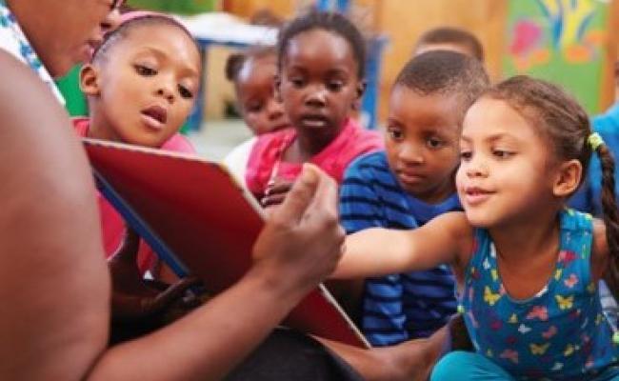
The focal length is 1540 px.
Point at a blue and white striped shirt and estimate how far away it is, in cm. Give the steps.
Pixel: (399, 290)
Endpoints: (370, 153), (416, 336)
Apparent size = sqrt((416 - 370)^2 + (336 - 153)^2) = 189 px
Physical size: about 30.4 cm
Depth = focal length * physical size / apparent size = 1540 * 30.4 / 189 = 247.7 cm
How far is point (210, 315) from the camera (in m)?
1.596
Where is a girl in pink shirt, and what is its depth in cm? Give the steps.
Pixel: (140, 98)
Endpoints: (111, 254), (153, 14)
Apparent size = sqrt((153 - 111)^2 + (254 - 14)^2) = 244 px
Physical size: about 37.0 cm
Depth = focal length * physical size / apparent size = 1540 * 37.0 / 244 = 233.5 cm
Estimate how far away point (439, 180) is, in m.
2.449
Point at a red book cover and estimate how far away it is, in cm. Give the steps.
Pixel: (200, 224)
Endpoints: (86, 138), (366, 347)
Apparent size = sqrt((366 - 86)^2 + (347 - 138)^2) = 349 px
Physical size: about 40.0 cm
Depth = focal length * physical size / apparent size = 1540 * 40.0 / 349 = 176.5 cm
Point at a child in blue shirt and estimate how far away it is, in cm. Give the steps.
Pixel: (411, 189)
Endpoints: (389, 343), (434, 51)
Apparent size = sqrt((434 - 389)^2 + (343 - 51)^2) = 295 px
Physical size: about 47.3 cm
Depth = focal length * physical size / apparent size = 1540 * 47.3 / 295 = 246.9 cm
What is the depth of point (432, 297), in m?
2.470
